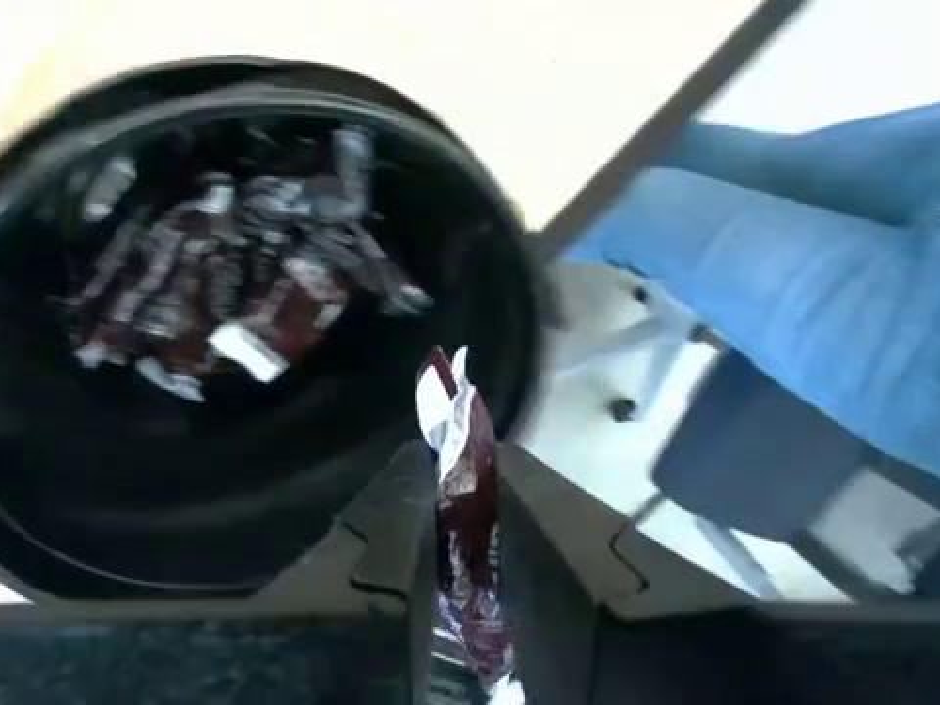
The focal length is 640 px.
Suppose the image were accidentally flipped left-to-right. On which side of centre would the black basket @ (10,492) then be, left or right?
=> right
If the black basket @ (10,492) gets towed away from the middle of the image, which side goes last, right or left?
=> right
